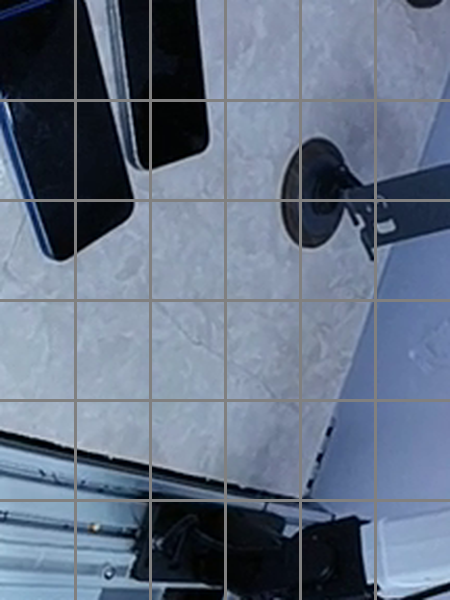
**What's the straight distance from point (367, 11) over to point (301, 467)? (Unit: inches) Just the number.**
17.2

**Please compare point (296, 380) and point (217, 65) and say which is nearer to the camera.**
point (217, 65)

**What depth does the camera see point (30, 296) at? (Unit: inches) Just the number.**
16.4

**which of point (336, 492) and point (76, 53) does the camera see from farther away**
point (336, 492)

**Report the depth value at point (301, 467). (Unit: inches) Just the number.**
27.7

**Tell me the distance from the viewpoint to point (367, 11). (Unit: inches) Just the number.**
24.9

